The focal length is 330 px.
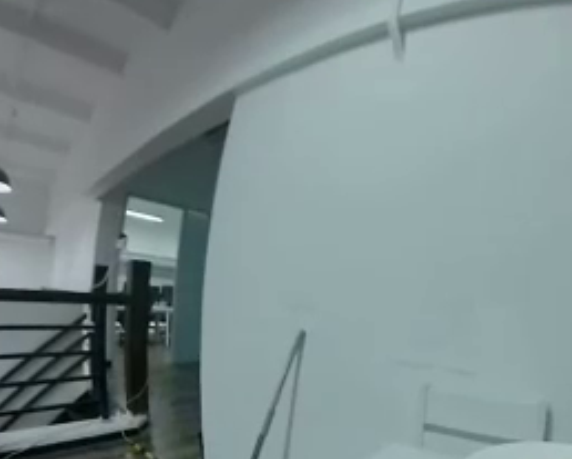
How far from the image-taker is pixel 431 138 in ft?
3.237

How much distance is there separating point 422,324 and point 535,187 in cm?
49.2

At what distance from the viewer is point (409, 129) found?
105.8 cm

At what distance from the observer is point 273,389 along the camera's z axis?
4.105 ft

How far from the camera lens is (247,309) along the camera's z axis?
145.5cm

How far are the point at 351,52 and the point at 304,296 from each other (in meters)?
0.992

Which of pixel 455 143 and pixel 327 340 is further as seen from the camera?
pixel 327 340

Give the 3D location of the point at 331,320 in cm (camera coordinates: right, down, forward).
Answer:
(13.7, 29.6, 110.1)

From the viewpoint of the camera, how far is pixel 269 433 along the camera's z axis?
123.7 cm

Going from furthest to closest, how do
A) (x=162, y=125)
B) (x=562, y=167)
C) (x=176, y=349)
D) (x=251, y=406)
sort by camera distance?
(x=176, y=349) > (x=162, y=125) > (x=251, y=406) > (x=562, y=167)

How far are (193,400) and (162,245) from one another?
2474 millimetres

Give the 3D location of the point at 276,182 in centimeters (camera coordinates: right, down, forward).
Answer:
(-4.3, -19.0, 149.0)

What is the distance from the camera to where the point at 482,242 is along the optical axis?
77.9 cm

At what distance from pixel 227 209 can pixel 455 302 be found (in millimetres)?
1209

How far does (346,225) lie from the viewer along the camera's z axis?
1.144m

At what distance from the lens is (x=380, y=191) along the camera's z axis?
1.076m

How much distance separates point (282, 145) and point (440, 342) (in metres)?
1.063

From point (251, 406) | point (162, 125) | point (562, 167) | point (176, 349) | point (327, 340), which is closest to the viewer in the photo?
point (562, 167)

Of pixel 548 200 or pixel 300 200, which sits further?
pixel 300 200

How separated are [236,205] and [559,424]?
1.542 m

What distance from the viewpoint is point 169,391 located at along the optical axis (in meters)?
3.605

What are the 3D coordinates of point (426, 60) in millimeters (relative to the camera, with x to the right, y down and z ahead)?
(425, -606, 1089)

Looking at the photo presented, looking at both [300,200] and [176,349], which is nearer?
[300,200]
